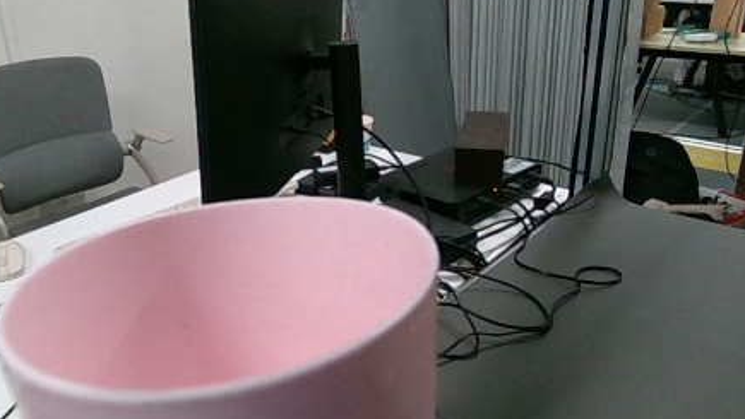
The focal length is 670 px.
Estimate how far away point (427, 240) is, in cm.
11.4
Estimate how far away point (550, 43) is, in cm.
228.3
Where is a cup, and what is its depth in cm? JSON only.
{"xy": [230, 407], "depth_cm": 7.7}
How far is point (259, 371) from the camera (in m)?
0.14
